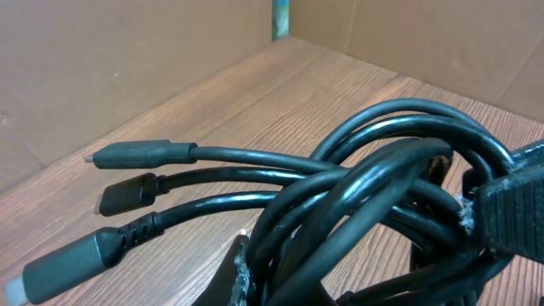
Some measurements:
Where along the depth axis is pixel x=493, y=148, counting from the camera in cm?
7.7 centimetres
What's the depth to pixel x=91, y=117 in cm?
54.9 centimetres
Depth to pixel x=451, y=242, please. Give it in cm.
8.1 centimetres
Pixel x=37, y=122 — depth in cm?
48.4 centimetres
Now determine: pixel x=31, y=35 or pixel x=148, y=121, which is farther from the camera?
pixel x=148, y=121
